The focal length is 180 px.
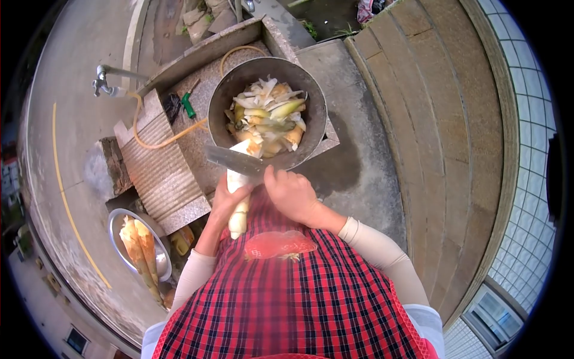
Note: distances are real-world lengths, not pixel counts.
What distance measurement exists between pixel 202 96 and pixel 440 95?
3.883 ft

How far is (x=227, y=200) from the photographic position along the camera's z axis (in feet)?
1.175

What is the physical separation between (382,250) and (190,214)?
627 mm

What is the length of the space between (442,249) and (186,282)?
1645mm

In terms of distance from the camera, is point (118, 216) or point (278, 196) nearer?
point (278, 196)

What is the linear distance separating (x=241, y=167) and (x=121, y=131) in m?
0.671

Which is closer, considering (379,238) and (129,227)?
(379,238)

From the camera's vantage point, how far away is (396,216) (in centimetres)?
142.3

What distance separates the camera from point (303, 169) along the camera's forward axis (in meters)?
1.332

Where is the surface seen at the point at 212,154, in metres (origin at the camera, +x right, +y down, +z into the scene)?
(-0.125, -0.047, 0.327)

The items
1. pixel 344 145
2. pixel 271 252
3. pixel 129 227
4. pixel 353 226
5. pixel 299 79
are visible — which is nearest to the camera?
pixel 271 252

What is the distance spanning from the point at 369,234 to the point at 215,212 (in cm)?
30.7

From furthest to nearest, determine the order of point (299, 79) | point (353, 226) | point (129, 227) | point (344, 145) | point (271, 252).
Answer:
point (344, 145) > point (129, 227) > point (299, 79) > point (353, 226) > point (271, 252)

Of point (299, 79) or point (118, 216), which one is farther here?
point (118, 216)

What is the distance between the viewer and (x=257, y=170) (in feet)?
1.174

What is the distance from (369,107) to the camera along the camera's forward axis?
3.966ft

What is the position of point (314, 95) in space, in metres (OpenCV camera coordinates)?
(0.098, -0.238, 0.479)

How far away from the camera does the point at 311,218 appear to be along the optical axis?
0.329 meters

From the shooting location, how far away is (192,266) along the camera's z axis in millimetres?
321

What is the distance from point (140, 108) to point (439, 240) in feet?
6.594

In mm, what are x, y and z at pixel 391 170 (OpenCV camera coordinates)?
(948, -77, 1357)

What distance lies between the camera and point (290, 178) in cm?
35.1

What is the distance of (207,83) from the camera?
695 mm
